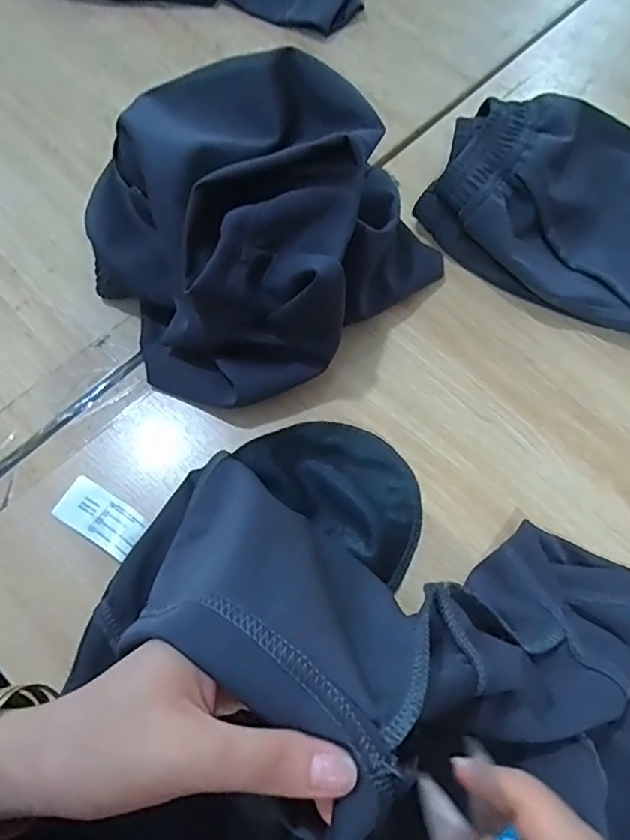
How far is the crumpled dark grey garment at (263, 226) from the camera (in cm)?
38.9
